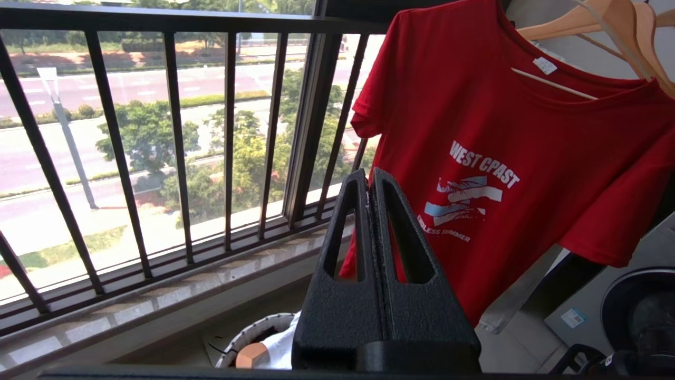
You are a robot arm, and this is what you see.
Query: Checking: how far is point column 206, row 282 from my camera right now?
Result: 44.8 inches
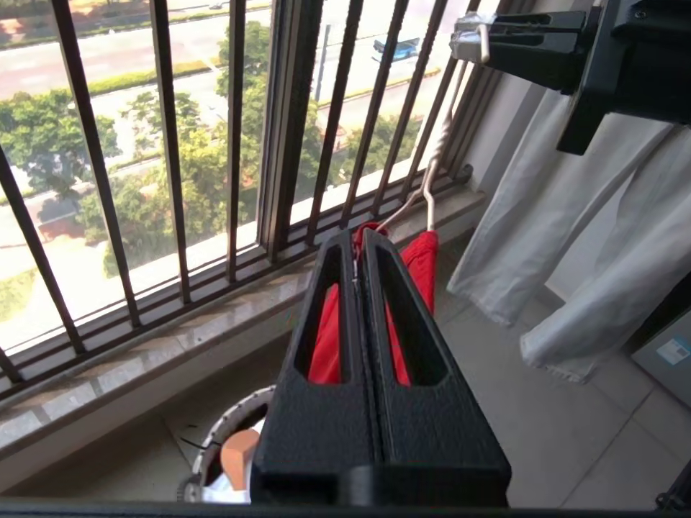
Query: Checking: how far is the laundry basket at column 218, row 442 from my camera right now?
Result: 35.6 inches
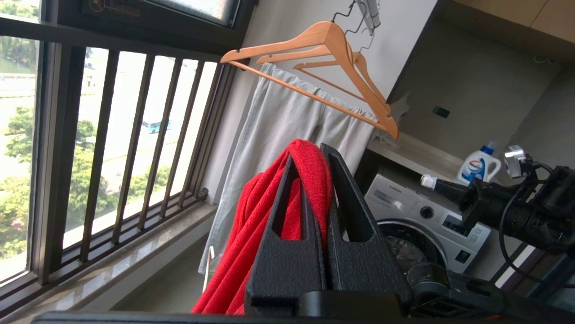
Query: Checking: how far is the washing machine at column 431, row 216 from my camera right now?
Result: 55.9 inches
